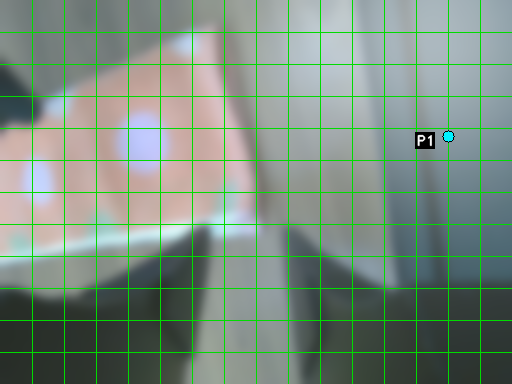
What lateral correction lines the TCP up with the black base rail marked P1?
The lateral move that lines the hand up with the black base rail marked P1 is 95 mm right.
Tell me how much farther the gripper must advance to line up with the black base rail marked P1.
Moving straight along its axis, the tool tip reaches the level of the black base rail marked P1 after 32 mm.
